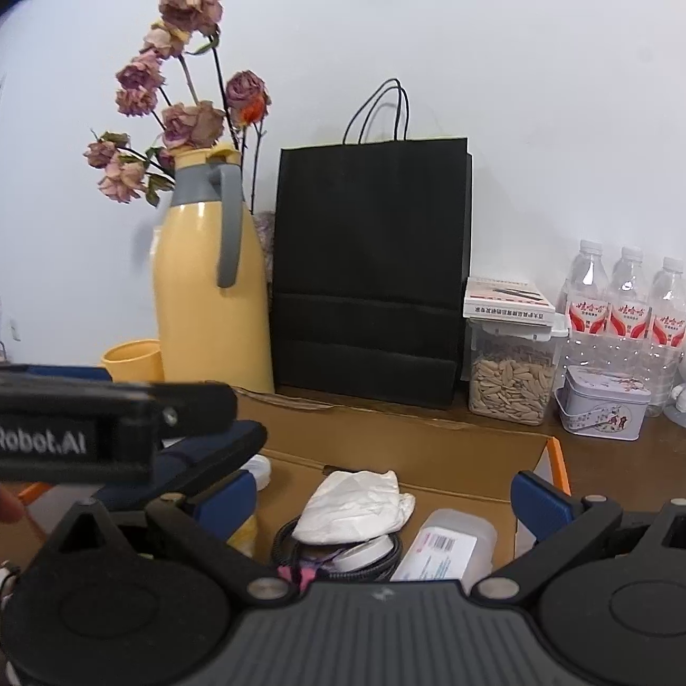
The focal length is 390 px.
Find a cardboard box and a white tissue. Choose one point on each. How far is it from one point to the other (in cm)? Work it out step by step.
Cardboard box: at (458, 465), depth ≈ 31.6 cm
White tissue: at (353, 506), depth ≈ 26.8 cm
Difference in the image plane ≈ 8.5 cm
Depth difference = 31.6 − 26.8 = 4.8 cm
Straight-line distance = √(difference in the image plane² + depth difference²) = √(8.5² + 4.8²) = 9.8 cm
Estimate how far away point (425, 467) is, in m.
0.325
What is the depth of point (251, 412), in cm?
35.9
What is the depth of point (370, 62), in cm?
45.7
